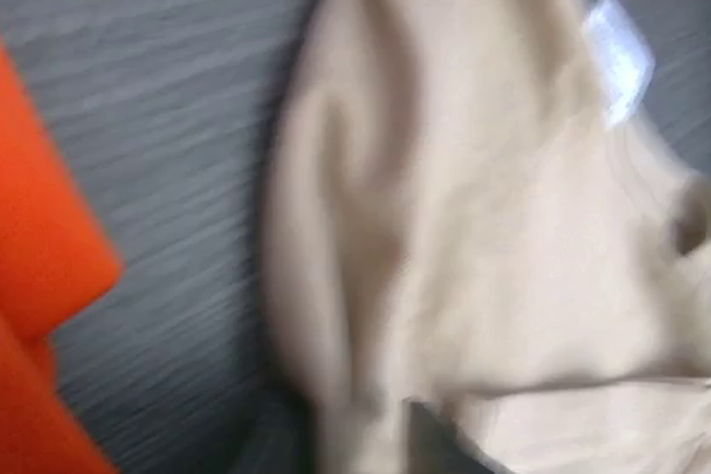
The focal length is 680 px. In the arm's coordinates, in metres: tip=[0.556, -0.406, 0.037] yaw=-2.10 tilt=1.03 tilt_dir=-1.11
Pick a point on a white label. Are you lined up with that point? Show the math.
White label: at (624, 57)
Spot straight below the gripper: (348, 405)
Error right in the picture ~ 0.136 m
Error up in the picture ~ 0.106 m
Picture right, in the arm's axes = (cos(yaw), sin(yaw)) = (cos(-2.10), sin(-2.10)) = (-0.505, -0.863)
Picture up, in the arm's axes = (-sin(yaw), cos(yaw)) = (0.863, -0.505)
Move = error right * picture right + error up * picture up = 0.136 * (-0.505, -0.863) + 0.106 * (0.863, -0.505) = (0.023, -0.171) m
Goal = tip + move = (0.556, -0.406) + (0.023, -0.171) = (0.579, -0.577) m
Distance to move = sqrt(0.023**2 + (-0.171)**2) = 0.173 m
Lined up (within 0.02 m)? 0.173 >= 0.02, so no
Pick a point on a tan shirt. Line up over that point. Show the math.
Tan shirt: at (490, 255)
Spot straight below the gripper: (348, 405)
Error right in the picture ~ 0.053 m
Error up in the picture ~ 0.034 m
Picture right, in the arm's axes = (cos(yaw), sin(yaw)) = (cos(-2.10), sin(-2.10)) = (-0.505, -0.863)
Picture up, in the arm's axes = (-sin(yaw), cos(yaw)) = (0.863, -0.505)
Move = error right * picture right + error up * picture up = 0.053 * (-0.505, -0.863) + 0.034 * (0.863, -0.505) = (0.003, -0.063) m
Goal = tip + move = (0.556, -0.406) + (0.003, -0.063) = (0.559, -0.469) m
Distance to move = sqrt(0.003**2 + (-0.063)**2) = 0.063 m
Lined up before moving (within 0.02 m)? 0.063 >= 0.02, so no
